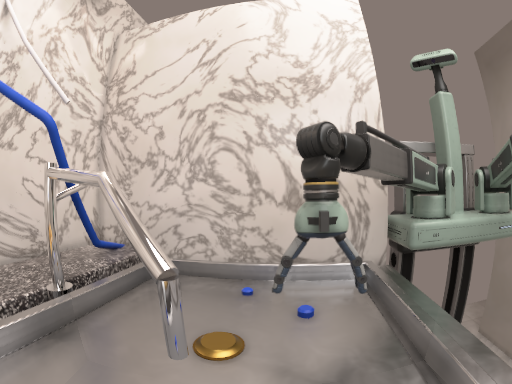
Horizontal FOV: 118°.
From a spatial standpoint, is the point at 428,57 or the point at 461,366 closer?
the point at 461,366

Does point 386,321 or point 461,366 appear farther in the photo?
point 386,321

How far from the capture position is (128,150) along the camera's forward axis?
926 mm

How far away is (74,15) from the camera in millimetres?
655

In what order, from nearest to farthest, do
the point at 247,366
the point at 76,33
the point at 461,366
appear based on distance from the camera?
the point at 461,366
the point at 247,366
the point at 76,33

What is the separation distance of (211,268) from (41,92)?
2.818 ft

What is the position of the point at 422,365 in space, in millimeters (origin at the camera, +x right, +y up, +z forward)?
(235, -245, 235)

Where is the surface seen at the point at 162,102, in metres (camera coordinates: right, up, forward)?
(-0.373, 0.357, 0.902)

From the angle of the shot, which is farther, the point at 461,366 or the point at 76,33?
the point at 76,33

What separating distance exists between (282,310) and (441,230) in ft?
1.808

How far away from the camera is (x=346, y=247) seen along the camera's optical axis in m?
0.373

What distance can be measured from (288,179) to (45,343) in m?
0.788

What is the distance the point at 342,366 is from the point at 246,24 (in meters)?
1.097

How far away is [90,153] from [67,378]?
3.057ft

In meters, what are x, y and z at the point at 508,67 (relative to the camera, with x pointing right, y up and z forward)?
(1.666, 0.822, 0.875)

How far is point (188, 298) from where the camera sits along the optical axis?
20.97 inches

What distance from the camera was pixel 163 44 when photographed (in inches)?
35.78

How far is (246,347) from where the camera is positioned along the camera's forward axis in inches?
13.39

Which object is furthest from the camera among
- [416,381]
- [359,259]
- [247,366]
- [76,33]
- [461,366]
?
[76,33]

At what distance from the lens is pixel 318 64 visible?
80.6 cm

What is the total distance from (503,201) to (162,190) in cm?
130.8

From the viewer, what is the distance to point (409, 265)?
0.875m

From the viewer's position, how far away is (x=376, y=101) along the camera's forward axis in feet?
2.536
